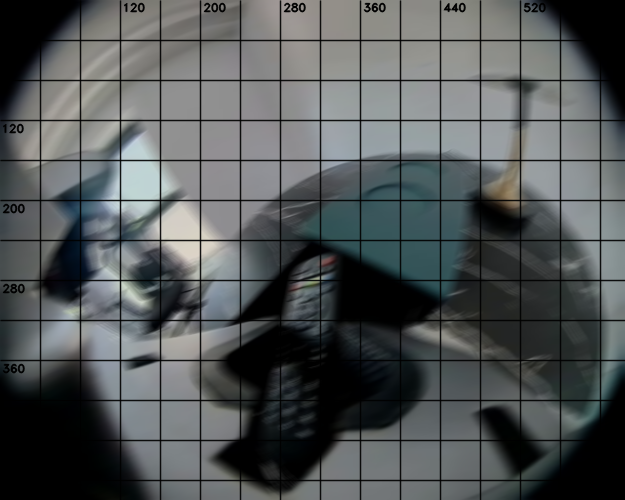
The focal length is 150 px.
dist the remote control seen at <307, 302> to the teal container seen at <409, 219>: 11.8 centimeters
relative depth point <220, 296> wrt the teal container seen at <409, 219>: 11.0 centimeters
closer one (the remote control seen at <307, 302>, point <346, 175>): The remote control seen at <307, 302>
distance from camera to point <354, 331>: 7.6 centimeters
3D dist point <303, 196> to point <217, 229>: 129.8 centimeters
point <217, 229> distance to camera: 130.5 centimeters
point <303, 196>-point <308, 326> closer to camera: Point <308, 326>
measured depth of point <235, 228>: 140.0 centimeters
